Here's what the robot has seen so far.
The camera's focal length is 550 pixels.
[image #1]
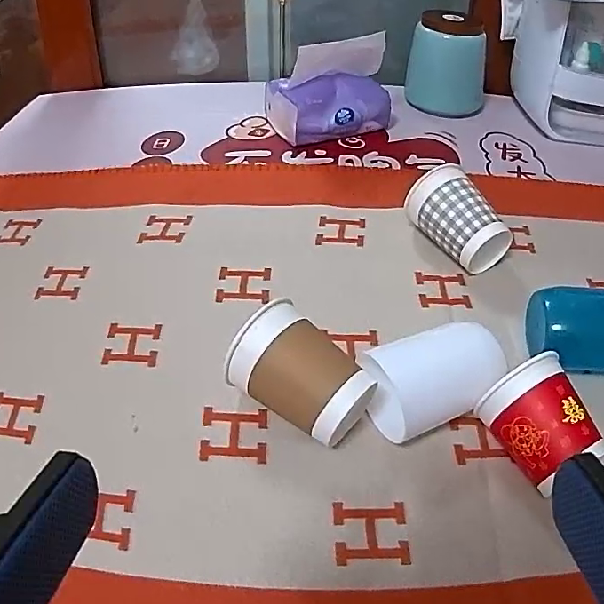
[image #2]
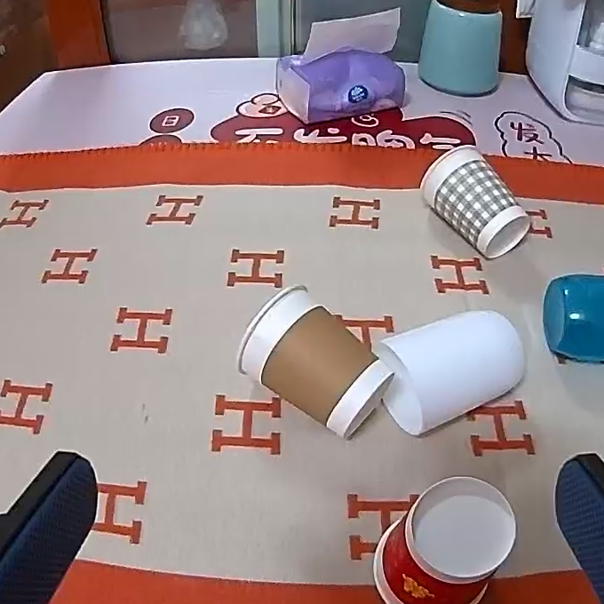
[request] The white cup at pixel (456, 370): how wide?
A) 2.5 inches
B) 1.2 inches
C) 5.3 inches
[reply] A)
